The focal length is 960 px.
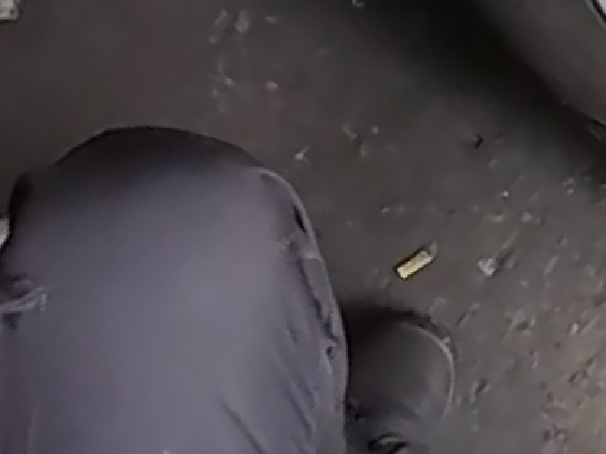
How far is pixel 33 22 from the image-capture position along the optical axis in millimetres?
1010

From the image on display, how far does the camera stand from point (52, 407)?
36.9 centimetres

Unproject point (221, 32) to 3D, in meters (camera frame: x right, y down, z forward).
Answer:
(-0.070, -0.181, 0.968)

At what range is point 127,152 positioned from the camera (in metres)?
0.398

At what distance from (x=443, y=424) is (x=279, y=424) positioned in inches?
17.87

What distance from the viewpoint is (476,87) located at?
2.982ft

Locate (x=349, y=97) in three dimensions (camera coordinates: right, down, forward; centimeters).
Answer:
(4.8, -12.1, 92.8)

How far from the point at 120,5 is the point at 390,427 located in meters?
0.507

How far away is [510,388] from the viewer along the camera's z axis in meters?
0.815

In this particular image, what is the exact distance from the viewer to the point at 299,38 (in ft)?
3.154

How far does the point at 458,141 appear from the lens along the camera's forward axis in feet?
2.937

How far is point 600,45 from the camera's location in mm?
653

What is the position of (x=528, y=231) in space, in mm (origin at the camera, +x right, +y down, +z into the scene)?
(204, 3, 853)

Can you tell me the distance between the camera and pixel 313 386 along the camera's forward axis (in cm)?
40.0

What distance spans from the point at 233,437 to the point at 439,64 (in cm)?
61.8

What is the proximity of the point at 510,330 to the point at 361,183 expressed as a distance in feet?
0.633

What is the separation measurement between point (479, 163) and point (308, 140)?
0.160 metres
